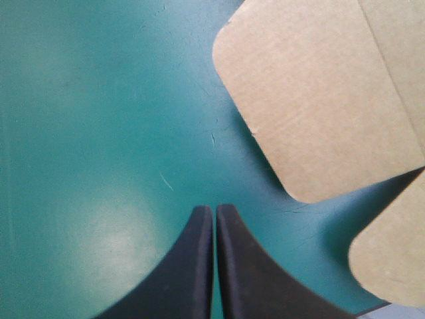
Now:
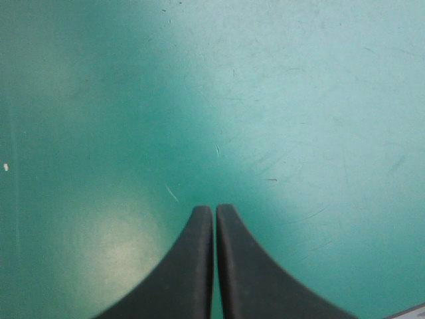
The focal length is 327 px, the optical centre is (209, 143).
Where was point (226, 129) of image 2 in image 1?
[222, 118]
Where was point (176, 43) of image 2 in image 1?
[170, 30]
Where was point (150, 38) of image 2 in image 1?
[144, 24]
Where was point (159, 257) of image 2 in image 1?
[154, 246]
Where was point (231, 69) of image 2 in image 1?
hidden
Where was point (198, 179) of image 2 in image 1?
[193, 168]
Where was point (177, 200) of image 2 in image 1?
[172, 189]
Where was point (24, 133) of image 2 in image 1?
[17, 122]
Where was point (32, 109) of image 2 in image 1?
[24, 98]
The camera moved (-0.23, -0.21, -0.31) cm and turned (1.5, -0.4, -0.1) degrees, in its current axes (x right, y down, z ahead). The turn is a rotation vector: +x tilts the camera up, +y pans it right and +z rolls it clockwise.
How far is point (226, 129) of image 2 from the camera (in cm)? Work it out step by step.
Same point in image 1: (222, 118)
Lens distortion: small
With the camera's turn undone = (222, 118) rotated by (-1.5, 0.4, 0.1) degrees = (224, 127)
Disparity in x = 224 - 226 = -2 px, too small to triangulate
Depth ≈ 27.9 cm
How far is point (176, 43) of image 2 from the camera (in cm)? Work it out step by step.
Same point in image 1: (170, 30)
Lens distortion: small
With the camera's turn undone = (170, 30) rotated by (-1.5, 0.4, 0.1) degrees = (173, 40)
Disparity in x = 173 - 176 = -3 px, too small to triangulate
Depth ≈ 29.3 cm
